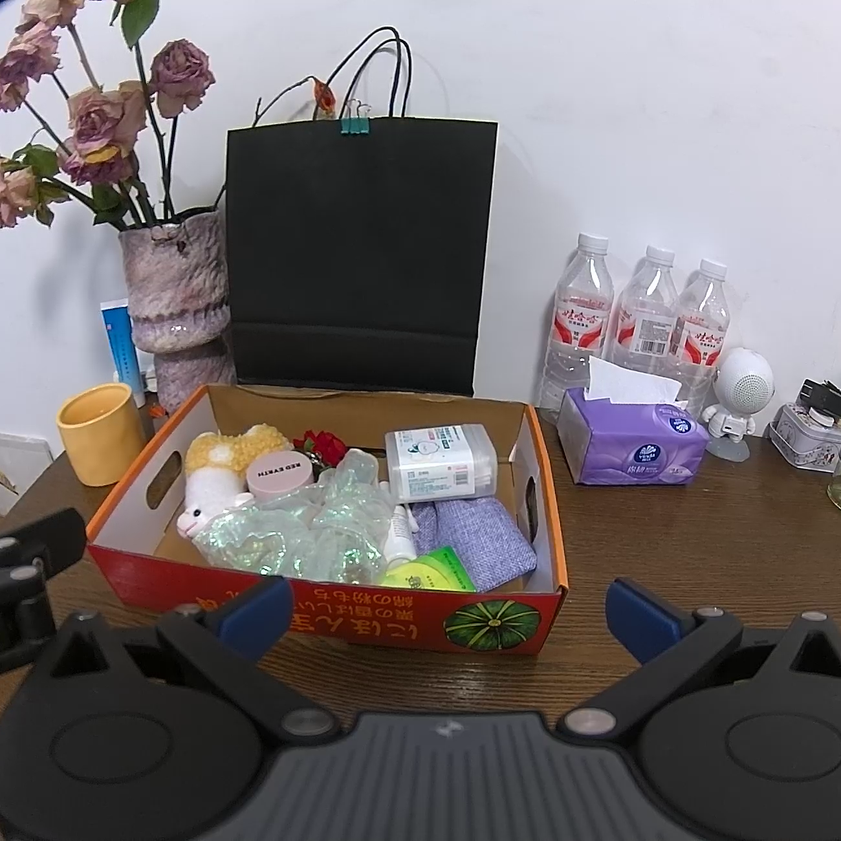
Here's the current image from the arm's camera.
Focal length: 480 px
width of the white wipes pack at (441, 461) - 8.2 cm.
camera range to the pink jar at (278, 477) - 36.4 cm.
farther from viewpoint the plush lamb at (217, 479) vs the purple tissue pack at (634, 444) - The purple tissue pack.
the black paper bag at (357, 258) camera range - 39.8 cm.
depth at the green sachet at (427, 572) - 32.5 cm.
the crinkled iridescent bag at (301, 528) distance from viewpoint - 32.3 cm.
